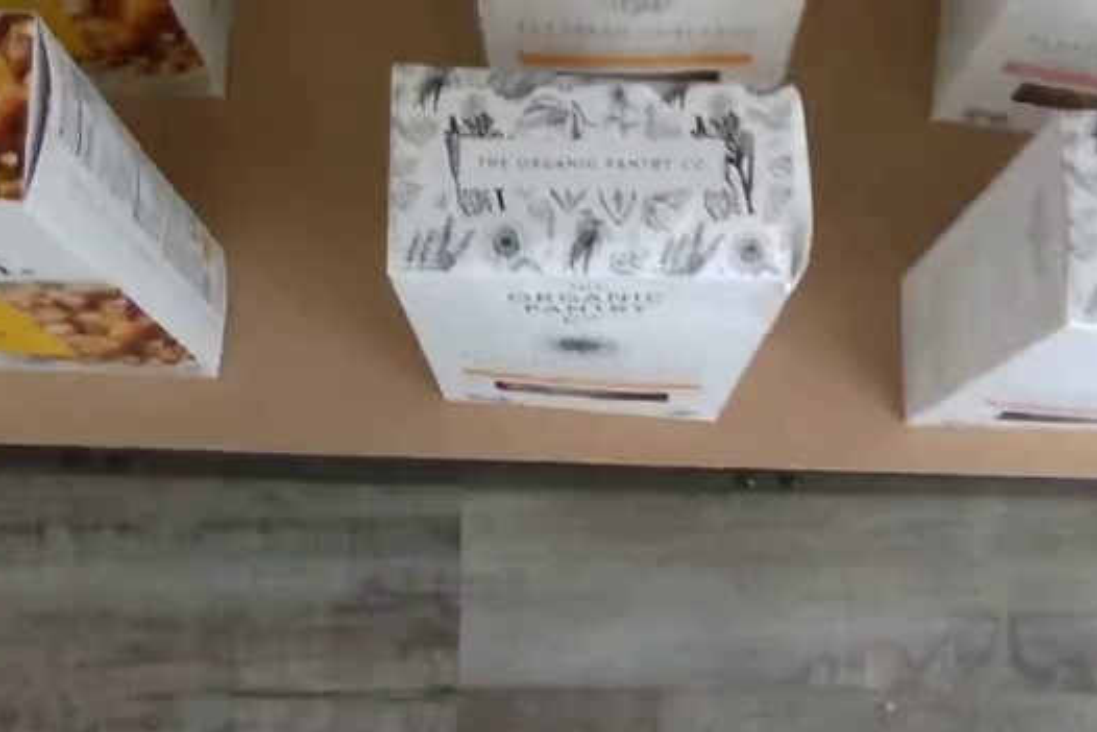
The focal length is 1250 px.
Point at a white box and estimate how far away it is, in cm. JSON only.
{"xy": [599, 240], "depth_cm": 36.6}
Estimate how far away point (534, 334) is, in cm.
42.5
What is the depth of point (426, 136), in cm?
37.1
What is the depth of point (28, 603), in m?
0.618
